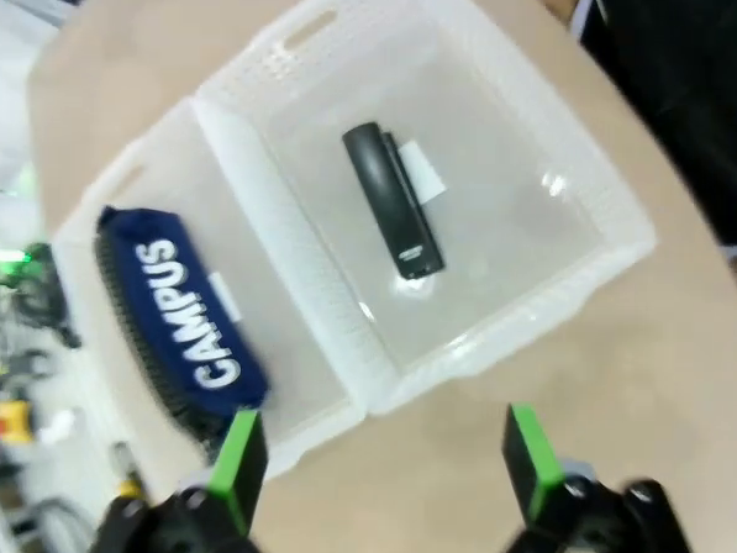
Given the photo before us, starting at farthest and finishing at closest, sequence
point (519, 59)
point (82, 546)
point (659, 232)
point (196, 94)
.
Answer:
1. point (82, 546)
2. point (196, 94)
3. point (659, 232)
4. point (519, 59)

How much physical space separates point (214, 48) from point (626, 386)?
0.50m

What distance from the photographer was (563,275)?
313 millimetres

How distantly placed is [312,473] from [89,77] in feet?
1.82

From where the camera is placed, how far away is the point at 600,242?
30.3 cm

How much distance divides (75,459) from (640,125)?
0.92m

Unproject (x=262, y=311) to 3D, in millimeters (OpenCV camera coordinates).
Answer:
(-92, 30, 381)

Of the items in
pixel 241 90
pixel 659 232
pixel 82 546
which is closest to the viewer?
pixel 659 232

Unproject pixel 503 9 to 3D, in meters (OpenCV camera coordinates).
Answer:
(0.117, -0.237, 0.334)

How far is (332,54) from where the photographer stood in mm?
359

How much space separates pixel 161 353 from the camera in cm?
30.4

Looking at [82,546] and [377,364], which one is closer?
[377,364]

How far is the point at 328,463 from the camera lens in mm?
360

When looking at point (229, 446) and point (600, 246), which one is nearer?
point (229, 446)

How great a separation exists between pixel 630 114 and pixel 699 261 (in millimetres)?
130

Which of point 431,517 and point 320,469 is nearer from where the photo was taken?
point 431,517

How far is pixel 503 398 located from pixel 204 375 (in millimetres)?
238

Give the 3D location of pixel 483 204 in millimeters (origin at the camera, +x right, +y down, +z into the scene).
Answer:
(88, -56, 333)

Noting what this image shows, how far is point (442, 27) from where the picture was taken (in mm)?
333

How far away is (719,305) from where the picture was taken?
0.28 metres

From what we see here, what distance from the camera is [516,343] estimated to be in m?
0.25

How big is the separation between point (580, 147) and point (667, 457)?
0.822 ft

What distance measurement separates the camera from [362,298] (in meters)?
0.36
